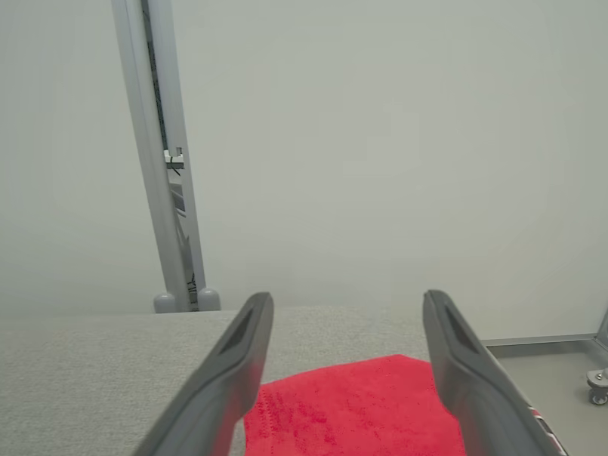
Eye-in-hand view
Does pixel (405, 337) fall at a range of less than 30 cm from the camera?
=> No
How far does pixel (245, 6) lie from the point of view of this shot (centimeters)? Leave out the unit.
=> 60.9
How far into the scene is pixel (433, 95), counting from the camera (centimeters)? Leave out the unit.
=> 66.0
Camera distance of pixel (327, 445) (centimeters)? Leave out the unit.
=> 20.3
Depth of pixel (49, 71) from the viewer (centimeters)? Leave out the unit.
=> 61.3
